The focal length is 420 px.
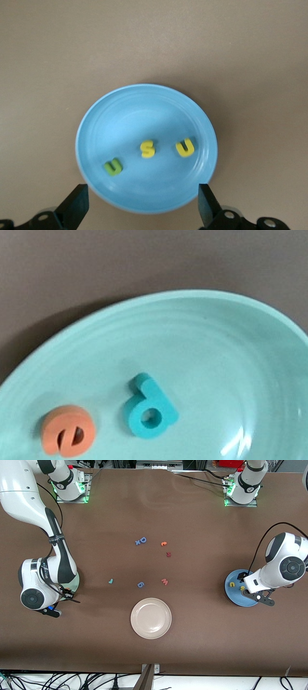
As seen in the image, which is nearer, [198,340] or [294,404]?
[198,340]

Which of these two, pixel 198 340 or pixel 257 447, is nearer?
pixel 198 340

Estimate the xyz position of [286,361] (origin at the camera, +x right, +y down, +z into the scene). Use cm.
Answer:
(6.6, 0.8, 22.2)

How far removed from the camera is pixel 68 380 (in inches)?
7.46

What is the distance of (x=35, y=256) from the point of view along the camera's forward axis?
0.562 ft

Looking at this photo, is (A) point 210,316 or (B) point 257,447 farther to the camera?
(B) point 257,447

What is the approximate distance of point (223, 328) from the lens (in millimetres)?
206

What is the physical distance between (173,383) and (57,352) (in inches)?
2.70

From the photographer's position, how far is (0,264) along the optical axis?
0.547 feet

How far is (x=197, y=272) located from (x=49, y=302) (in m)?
0.072

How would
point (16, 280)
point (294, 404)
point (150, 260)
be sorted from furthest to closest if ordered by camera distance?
point (294, 404) > point (150, 260) > point (16, 280)

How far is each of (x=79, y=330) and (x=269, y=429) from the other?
0.136m

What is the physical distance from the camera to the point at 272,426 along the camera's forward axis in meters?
0.245

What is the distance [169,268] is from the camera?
197 millimetres

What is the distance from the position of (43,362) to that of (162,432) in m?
0.077

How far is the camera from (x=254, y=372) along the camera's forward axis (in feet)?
0.748

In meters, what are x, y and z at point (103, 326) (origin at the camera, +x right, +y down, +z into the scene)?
(-0.022, -0.008, 0.177)

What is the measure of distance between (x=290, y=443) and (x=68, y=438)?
0.129 meters

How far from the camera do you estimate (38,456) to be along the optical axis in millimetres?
200

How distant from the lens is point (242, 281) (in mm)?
215

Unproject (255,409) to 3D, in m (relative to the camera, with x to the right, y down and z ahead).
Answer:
(0.055, 0.036, 0.241)

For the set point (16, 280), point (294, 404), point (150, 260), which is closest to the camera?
point (16, 280)

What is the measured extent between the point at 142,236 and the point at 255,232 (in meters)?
0.058
